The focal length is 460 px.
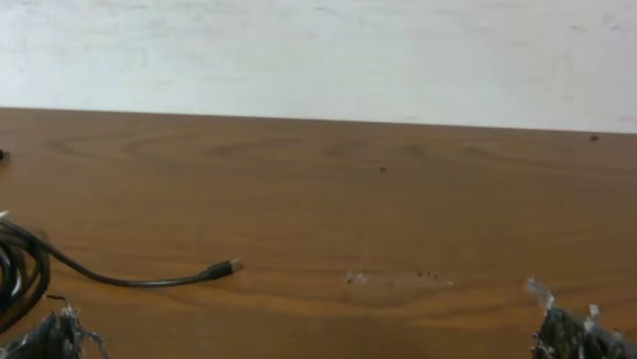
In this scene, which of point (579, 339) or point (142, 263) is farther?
point (142, 263)

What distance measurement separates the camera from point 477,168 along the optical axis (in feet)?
1.669

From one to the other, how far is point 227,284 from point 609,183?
1.333 feet

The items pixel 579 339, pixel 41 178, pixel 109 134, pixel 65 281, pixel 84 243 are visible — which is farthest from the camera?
pixel 109 134

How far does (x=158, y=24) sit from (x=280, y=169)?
24.2cm

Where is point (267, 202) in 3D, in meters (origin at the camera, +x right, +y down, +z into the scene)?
(-0.049, 0.022, 0.432)

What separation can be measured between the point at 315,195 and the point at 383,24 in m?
0.233

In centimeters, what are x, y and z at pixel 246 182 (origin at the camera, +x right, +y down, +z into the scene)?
(-7.3, 0.3, 46.1)

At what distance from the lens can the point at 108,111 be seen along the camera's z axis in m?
0.601

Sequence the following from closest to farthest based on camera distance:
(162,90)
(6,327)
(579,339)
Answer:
(579,339) → (6,327) → (162,90)

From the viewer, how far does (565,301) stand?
0.337 m

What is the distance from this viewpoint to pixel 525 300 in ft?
1.103

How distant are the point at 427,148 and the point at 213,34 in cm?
29.0

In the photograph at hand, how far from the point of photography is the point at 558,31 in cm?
54.6

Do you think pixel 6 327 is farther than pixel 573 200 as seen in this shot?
No

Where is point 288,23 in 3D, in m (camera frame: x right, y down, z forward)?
(-0.036, -0.184, 0.546)

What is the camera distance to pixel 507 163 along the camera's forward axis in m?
0.518

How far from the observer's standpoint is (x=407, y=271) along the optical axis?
35.8cm

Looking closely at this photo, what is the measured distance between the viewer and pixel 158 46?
56.2cm

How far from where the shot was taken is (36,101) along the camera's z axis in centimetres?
60.0

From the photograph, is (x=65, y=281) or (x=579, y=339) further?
(x=65, y=281)

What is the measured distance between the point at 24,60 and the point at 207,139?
0.889 ft

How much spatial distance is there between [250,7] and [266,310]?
1.212 ft
